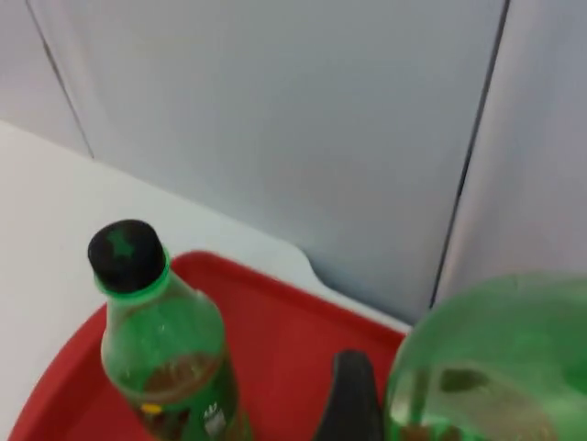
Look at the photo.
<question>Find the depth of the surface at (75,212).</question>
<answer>0.588 meters</answer>
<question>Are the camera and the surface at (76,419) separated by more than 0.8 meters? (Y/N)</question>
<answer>N</answer>
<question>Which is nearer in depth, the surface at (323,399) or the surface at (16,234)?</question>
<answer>the surface at (323,399)</answer>
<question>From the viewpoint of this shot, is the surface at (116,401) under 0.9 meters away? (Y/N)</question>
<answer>Y</answer>
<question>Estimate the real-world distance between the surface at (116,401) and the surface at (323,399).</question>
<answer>0.161 meters</answer>
